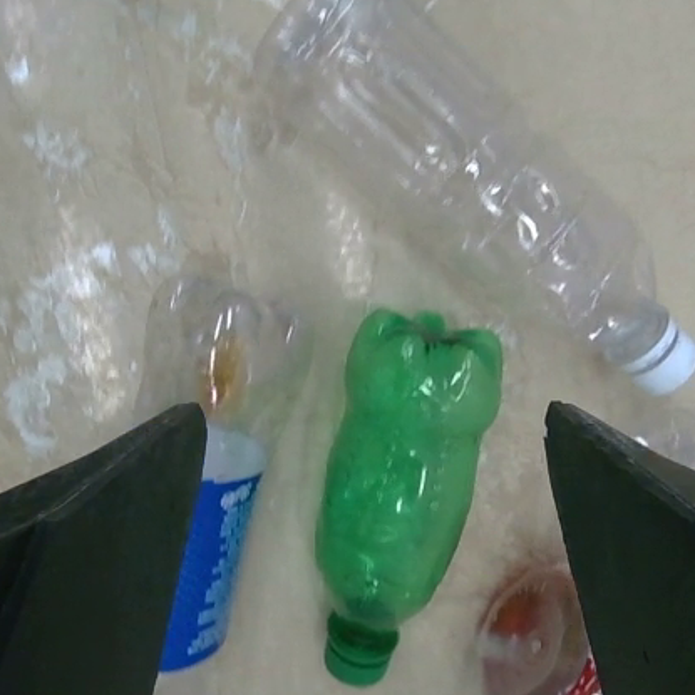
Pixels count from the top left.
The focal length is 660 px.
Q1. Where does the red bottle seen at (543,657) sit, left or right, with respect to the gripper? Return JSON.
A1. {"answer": "right"}

